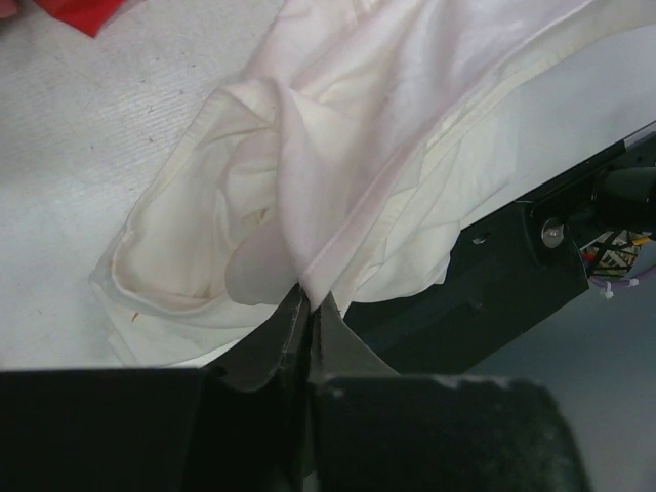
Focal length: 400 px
Quick one: depth of the black plate located at <493, 286>?
(A) 0.65 m
(B) 0.39 m
(B) 0.39 m

How much distance lies between the spot at pixel <63, 214> and the spot at pixel <425, 196>, point to point?
(A) 0.07 m
(B) 0.25 m
(C) 0.04 m
(D) 0.13 m
(B) 0.25 m

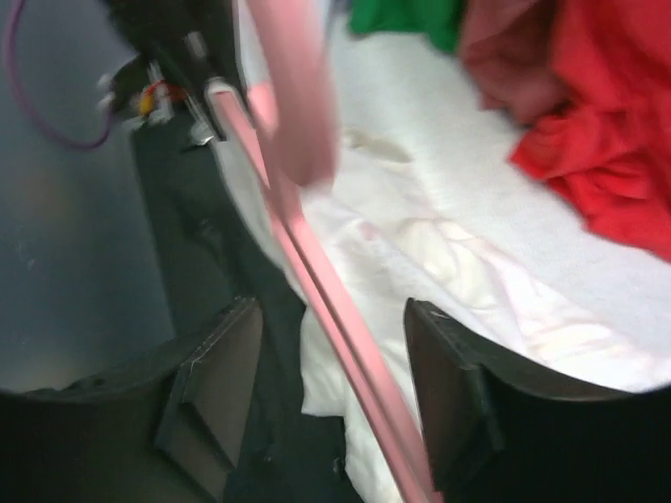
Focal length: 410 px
Quick one: depth of the spot at pixel <580, 124>?
(A) 0.17 m
(B) 0.36 m
(C) 0.25 m
(D) 0.53 m
(B) 0.36 m

How much distance lies between the spot at pixel <190, 205> and the spot at pixel <582, 290>, point to point?
(A) 1.62 m
(B) 0.41 m
(C) 3.23 m
(D) 0.81 m
(B) 0.41 m

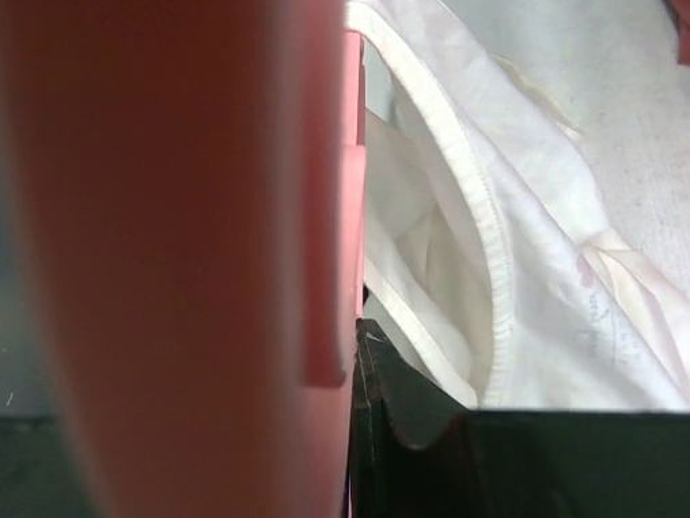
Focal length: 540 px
Quick one: depth of the spot at pixel <673, 328>?
(A) 0.34 m
(B) 0.17 m
(A) 0.34 m

How much distance lies between the spot at pixel <383, 390> and the spot at pixel <484, 473>, point to point?
(A) 0.06 m
(B) 0.04 m
(A) 0.06 m

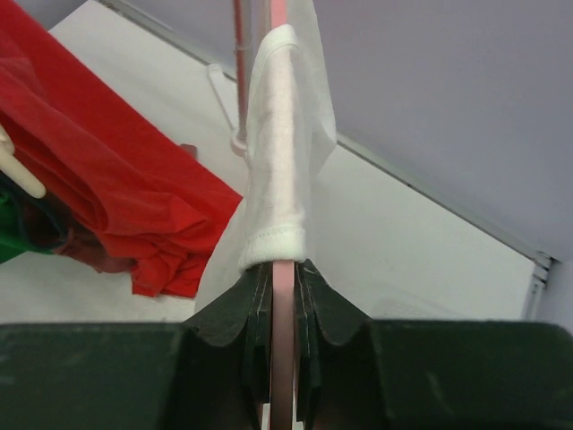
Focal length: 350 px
Quick one: depth of the spot at pixel <107, 246>?
(A) 0.88 m
(B) 0.48 m
(B) 0.48 m

How much distance lies between the spot at pixel <371, 133> and the spot at pixel <316, 310>, point to point?
(A) 0.68 m
(B) 0.23 m
(C) 0.40 m
(A) 0.68 m

